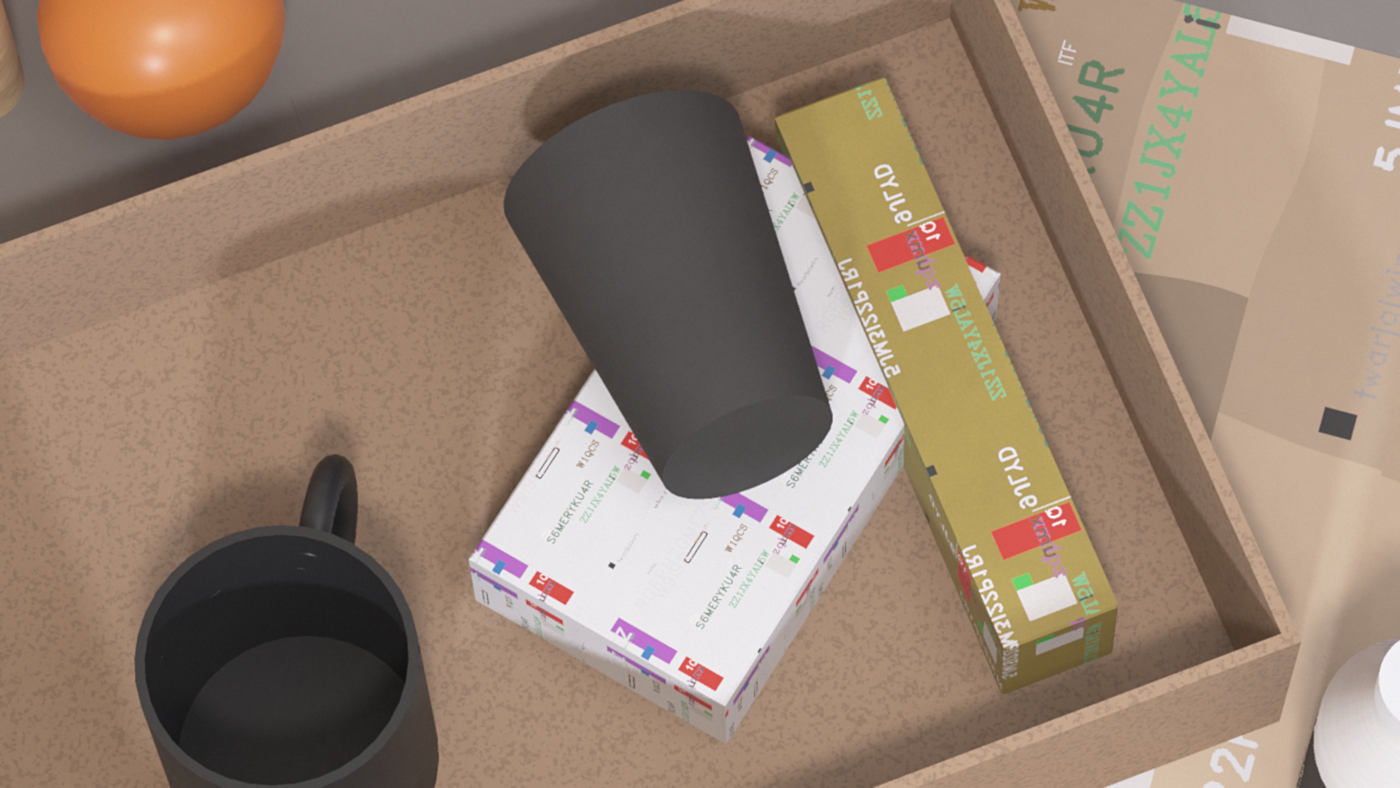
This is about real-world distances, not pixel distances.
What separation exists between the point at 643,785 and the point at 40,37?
304mm

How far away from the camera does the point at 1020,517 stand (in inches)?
63.28

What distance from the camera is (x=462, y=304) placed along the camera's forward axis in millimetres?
1685

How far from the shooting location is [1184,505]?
1634 millimetres

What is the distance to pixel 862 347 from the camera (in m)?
1.64

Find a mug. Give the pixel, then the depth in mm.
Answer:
[287,659], 1638 mm

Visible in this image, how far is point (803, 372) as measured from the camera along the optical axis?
62.40 inches

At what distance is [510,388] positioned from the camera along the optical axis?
167.4cm

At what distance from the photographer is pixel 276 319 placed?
168.4 cm

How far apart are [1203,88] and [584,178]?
227 mm

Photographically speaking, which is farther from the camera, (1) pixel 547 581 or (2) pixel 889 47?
(2) pixel 889 47

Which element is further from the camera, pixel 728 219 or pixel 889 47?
pixel 889 47

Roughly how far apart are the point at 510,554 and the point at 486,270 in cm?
11.6

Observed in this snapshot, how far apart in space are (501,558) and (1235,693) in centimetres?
22.4

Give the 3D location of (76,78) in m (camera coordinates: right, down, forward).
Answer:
(-0.194, -0.098, 1.665)

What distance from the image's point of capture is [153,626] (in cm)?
155.0

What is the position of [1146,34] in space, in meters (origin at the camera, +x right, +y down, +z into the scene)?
(0.143, -0.115, 1.719)
